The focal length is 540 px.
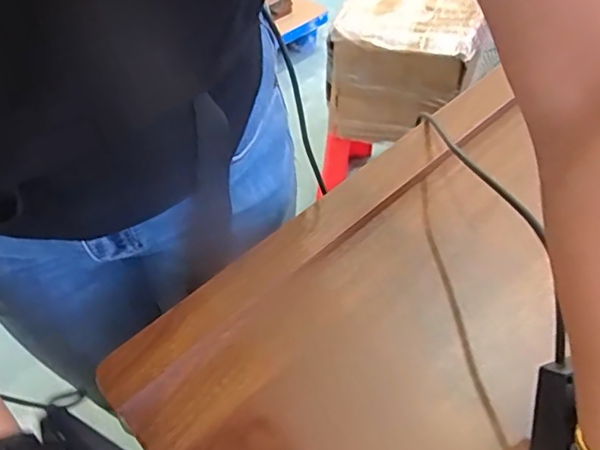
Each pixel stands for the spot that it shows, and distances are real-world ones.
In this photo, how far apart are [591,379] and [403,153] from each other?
0.32 meters

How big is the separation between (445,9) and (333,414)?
99.7cm

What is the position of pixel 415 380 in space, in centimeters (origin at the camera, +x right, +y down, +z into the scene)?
(8.0, 10.8, 38.2)

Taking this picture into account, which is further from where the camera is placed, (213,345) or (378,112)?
(378,112)

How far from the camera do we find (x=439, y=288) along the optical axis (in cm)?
42.5

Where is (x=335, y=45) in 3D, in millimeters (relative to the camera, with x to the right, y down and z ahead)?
(71, -373, 1150)

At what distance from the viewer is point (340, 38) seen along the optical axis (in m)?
1.13

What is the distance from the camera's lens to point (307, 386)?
14.94 inches

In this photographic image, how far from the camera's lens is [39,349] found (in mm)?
547

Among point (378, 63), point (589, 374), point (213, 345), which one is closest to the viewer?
point (589, 374)

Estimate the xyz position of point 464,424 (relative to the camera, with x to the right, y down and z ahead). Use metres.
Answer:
(0.106, 0.130, 0.357)

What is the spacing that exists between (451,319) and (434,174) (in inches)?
5.95

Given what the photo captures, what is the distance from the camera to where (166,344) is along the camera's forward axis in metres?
0.39

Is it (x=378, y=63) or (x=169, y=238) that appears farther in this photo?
(x=378, y=63)

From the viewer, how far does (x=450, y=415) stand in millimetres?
363

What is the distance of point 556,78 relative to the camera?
192 millimetres

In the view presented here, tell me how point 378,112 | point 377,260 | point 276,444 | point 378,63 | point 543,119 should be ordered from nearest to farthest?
point 543,119 < point 276,444 < point 377,260 < point 378,63 < point 378,112

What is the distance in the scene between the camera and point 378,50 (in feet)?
3.62

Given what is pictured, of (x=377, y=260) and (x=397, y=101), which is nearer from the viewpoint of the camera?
(x=377, y=260)

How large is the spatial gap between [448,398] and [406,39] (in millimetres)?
879

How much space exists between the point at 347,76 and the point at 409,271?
2.820ft

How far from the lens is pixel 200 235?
492 millimetres

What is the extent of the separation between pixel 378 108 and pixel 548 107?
3.447 ft
